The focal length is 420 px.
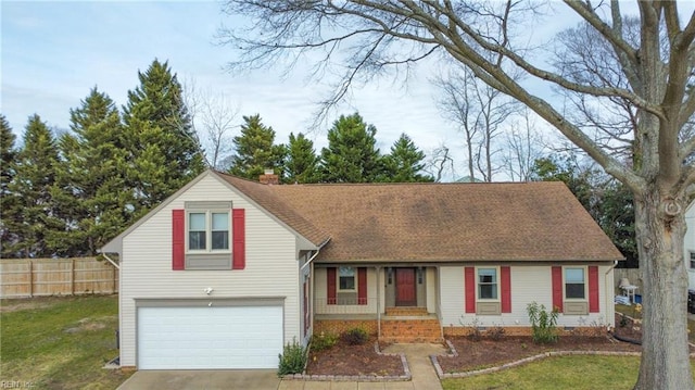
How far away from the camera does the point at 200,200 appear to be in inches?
450

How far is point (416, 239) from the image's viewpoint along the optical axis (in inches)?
596

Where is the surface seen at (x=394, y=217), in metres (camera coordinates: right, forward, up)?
(1.87, 16.44, -0.90)

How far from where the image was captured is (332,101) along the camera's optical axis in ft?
31.8

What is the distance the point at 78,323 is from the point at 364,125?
19.9 meters

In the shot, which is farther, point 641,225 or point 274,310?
point 274,310

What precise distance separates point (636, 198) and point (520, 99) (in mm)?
2902

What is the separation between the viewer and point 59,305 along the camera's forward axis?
63.2ft

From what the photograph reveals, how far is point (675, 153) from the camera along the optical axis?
6938 millimetres

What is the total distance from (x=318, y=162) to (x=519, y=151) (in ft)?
49.9

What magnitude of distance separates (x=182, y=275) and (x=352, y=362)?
5288mm

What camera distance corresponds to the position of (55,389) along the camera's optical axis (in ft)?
33.0

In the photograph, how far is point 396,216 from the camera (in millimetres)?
16500

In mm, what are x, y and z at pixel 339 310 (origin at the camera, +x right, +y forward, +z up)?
(-297, 15156, -4200)

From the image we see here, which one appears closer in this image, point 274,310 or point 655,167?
point 655,167

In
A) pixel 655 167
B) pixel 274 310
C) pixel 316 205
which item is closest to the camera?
pixel 655 167

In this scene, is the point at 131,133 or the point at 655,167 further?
the point at 131,133

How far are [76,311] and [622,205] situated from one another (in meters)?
28.3

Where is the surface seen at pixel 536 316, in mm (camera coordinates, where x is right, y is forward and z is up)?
(6358, 13938, -4081)

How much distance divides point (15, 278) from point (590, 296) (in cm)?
2594

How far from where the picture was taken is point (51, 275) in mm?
21203

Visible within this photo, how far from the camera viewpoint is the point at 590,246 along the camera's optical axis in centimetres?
1434

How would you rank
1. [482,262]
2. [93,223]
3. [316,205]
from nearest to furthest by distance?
1. [482,262]
2. [316,205]
3. [93,223]
